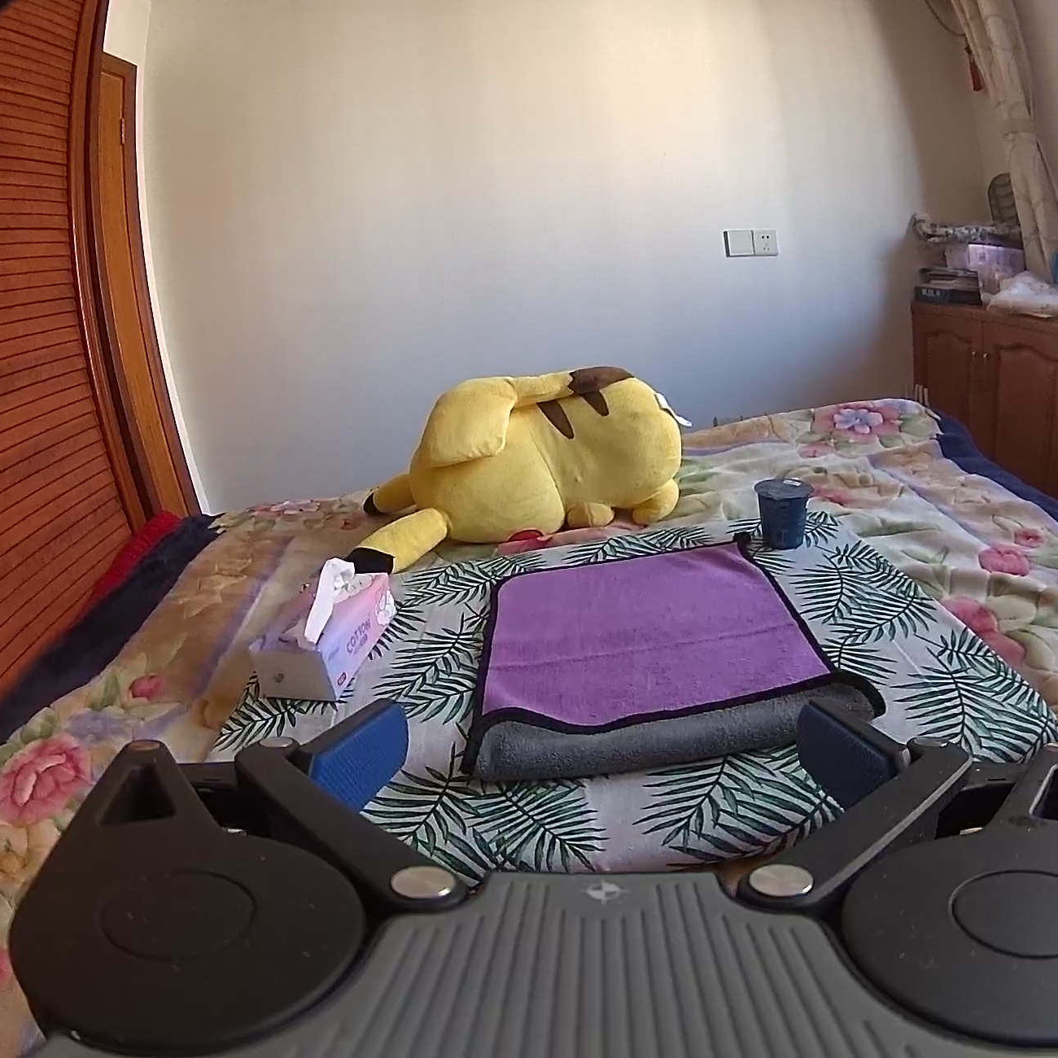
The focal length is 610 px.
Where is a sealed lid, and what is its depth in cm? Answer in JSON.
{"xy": [783, 488], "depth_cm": 65.5}
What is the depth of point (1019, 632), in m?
0.480
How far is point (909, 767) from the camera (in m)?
0.083
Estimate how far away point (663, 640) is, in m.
0.516
